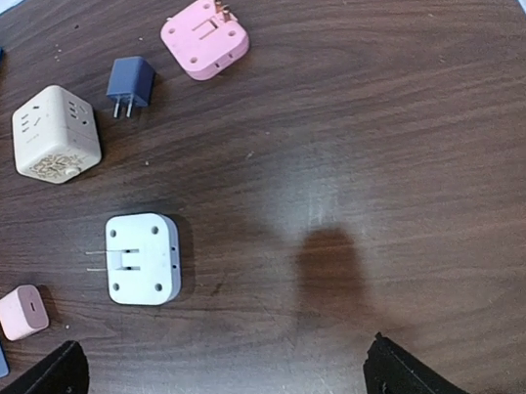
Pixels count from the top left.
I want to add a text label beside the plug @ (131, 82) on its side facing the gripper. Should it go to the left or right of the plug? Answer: right
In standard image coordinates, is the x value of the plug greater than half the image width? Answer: no
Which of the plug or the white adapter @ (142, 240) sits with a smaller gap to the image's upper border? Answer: the plug
